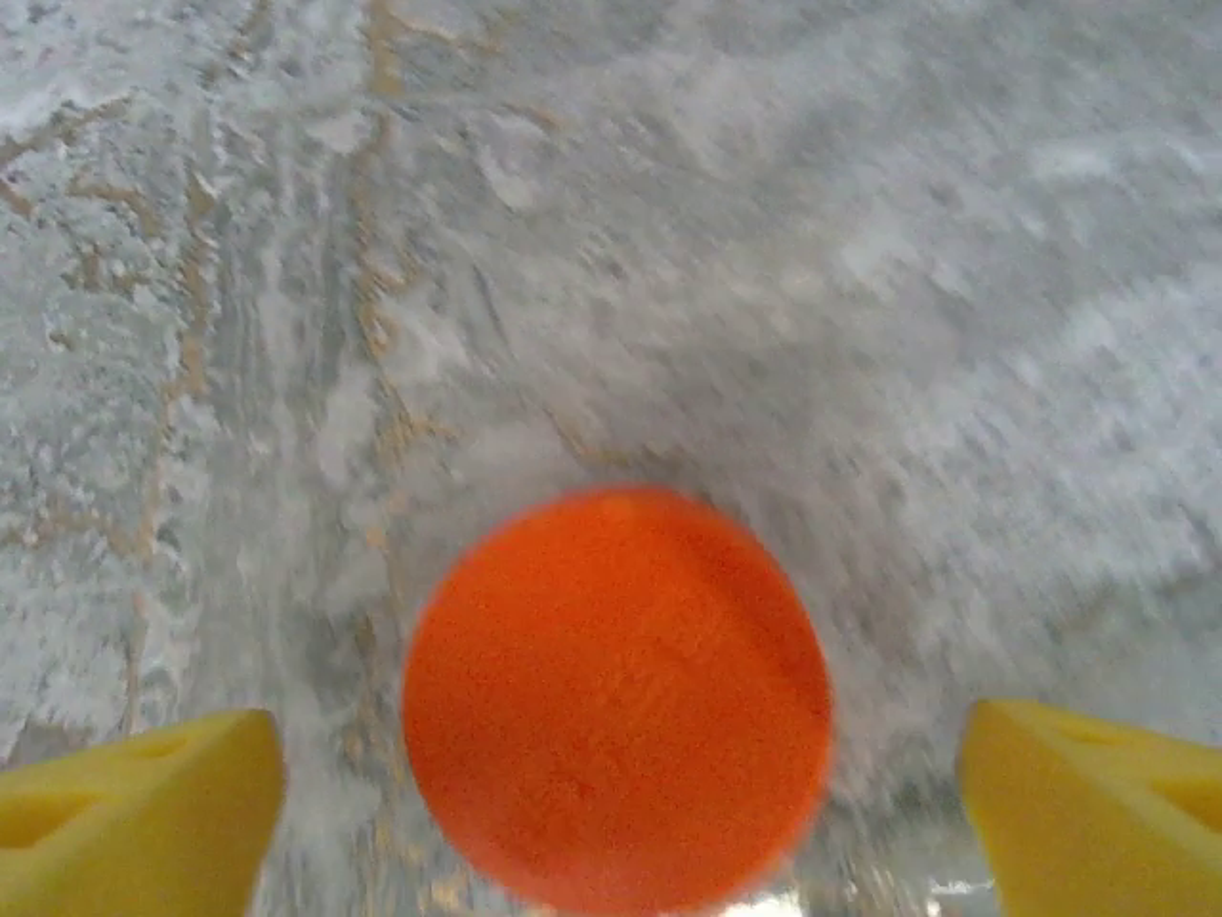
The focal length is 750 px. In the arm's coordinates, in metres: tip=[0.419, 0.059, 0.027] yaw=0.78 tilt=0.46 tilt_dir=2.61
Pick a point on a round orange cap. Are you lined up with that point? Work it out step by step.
Round orange cap: pixel (617, 698)
Spot straight below the gripper: (622, 741)
Offset right in the image ≈ 0.001 m
Offset up in the image ≈ 0.008 m
Image right, in the arm's axes = (cos(yaw), sin(yaw)) = (cos(0.78), sin(0.78)) = (0.711, 0.703)
Image up, in the arm's axes = (-sin(yaw), cos(yaw)) = (-0.703, 0.711)
Move = offset right * image right + offset up * image up = 0.001 * (0.711, 0.703) + 0.008 * (-0.703, 0.711) = (-0.005, 0.006) m
New position = tip + move = (0.419, 0.059) + (-0.005, 0.006) = (0.414, 0.065) m
Distance to move = sqrt((-0.005)^2 + 0.006^2) = 0.008 m
Lined up (within 0.02 m)? 0.008 < 0.02, so yes
